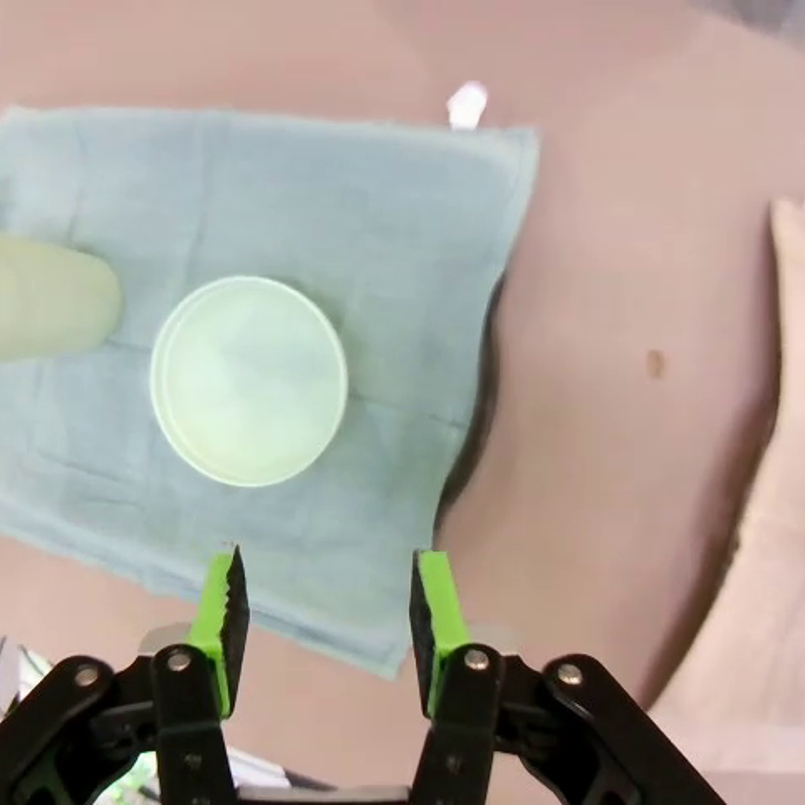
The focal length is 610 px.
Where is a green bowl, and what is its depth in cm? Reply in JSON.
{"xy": [249, 379], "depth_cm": 33.5}
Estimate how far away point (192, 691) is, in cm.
9.8
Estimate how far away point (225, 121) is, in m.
0.348
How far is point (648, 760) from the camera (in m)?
0.077
